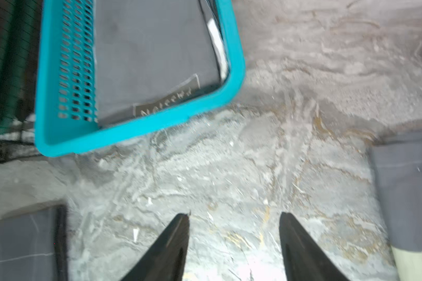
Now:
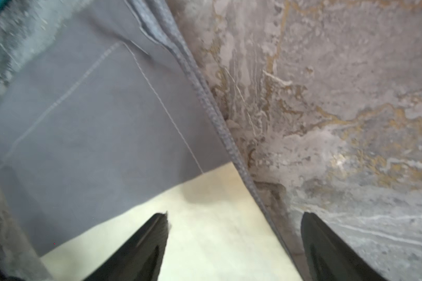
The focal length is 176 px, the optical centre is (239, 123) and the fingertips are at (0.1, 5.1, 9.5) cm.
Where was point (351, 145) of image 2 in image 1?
[330, 230]
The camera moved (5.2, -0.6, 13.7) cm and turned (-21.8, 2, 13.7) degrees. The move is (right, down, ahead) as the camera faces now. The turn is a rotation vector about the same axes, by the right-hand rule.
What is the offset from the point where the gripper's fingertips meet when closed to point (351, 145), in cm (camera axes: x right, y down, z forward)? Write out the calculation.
Match in image 1: (330, 230)
Lens distortion: small
With the camera's turn undone = (330, 230) rotated by (21.8, -2, -13.7) degrees = (325, 132)
Parallax in x = 325 − 351 = -26 px
Pixels from centre = 325 − 239 = 86 px
Depth = (focal length × move right − pixels from centre × move ahead) / parallax = (176 × 5.2 − 86 × 13.7) / (-26) = (915.2 − 1178.2) / (-26) = -263 / (-26) = 10.1 cm
Right of the camera = (x − centre x) × depth / focal length = (351 − 239) × 10.1 / 176 = 6.4 cm
Down from the camera = (y − centre y) × depth / focal length = (145 − 123) × 10.1 / 176 = 1.3 cm
From the fingertips = (right, down, depth) − fingertips = (6.4, 1.3, 10.1) − (0.1, 5.1, 9.5) = (6.3, -3.8, 0.6) cm
Would the fingertips close on that exact spot? no
